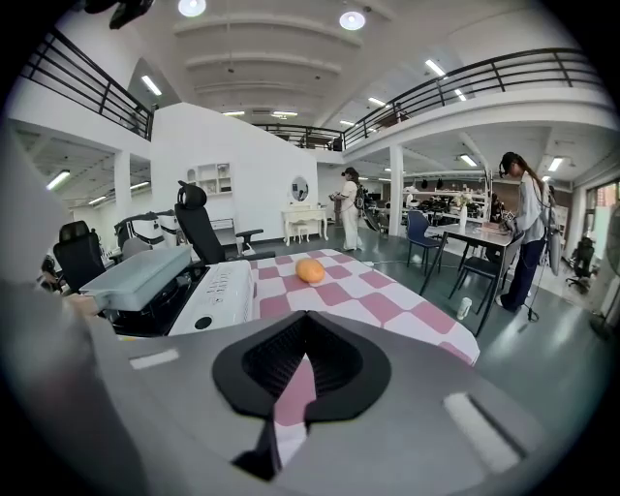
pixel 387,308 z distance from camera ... 10.5 inches.
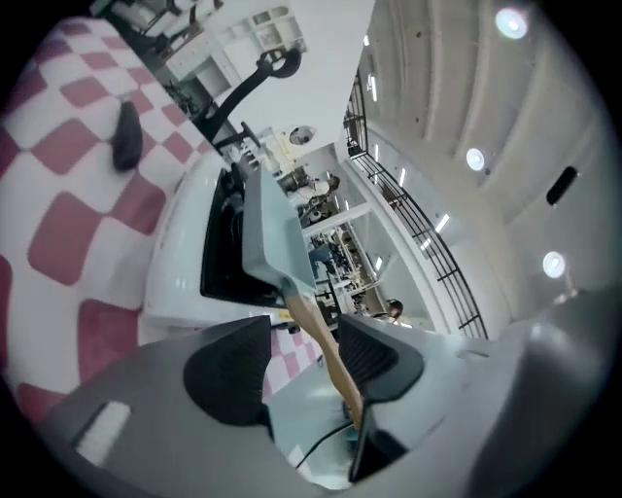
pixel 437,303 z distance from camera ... 97.3 inches.
